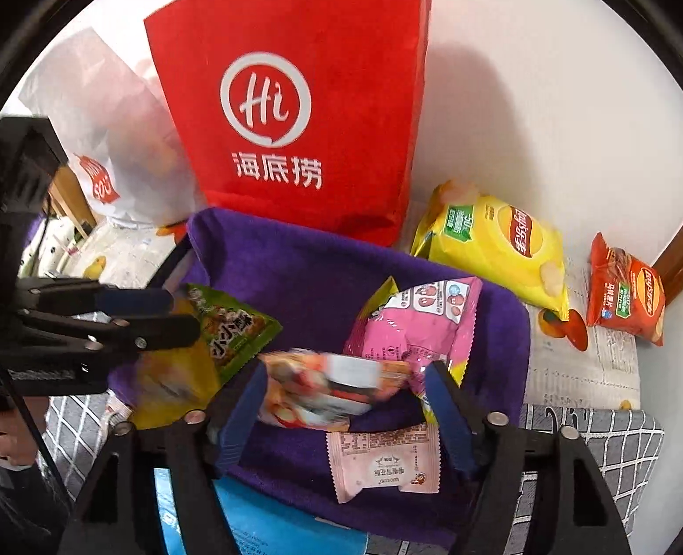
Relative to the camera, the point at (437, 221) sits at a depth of 0.239 meters.
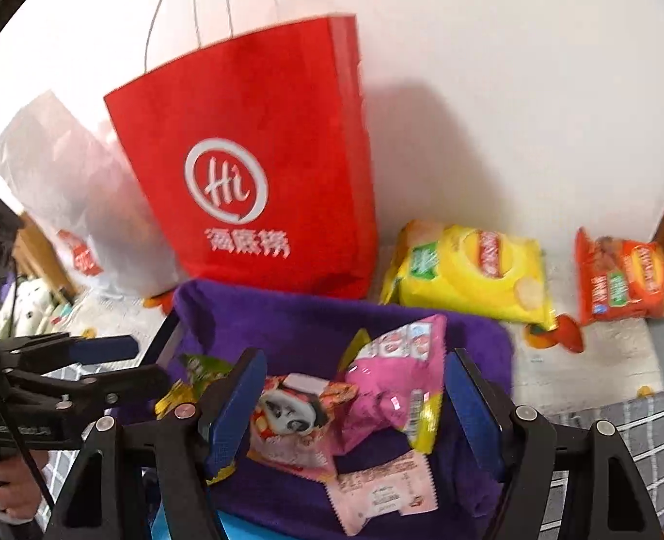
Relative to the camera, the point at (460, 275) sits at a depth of 0.274 meters.
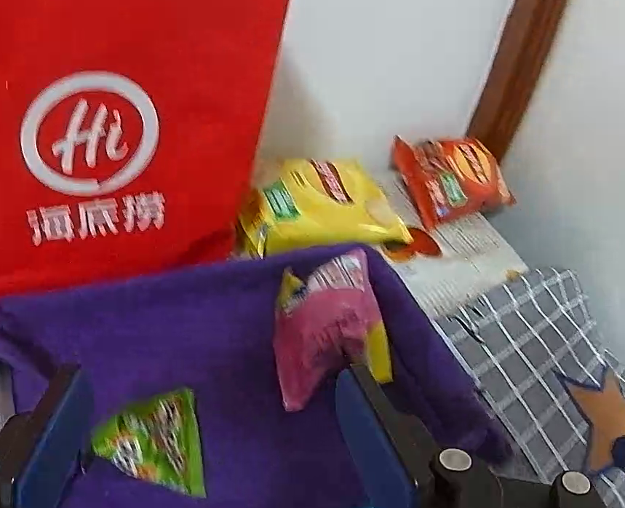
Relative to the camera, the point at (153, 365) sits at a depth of 0.302 meters.
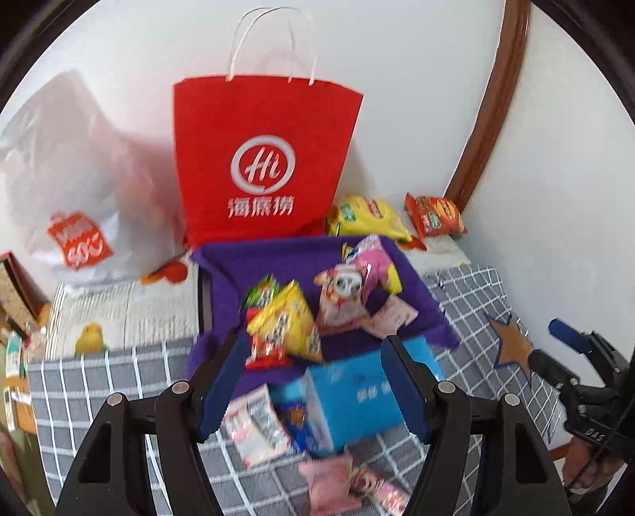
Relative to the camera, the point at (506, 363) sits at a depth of 0.322 meters.
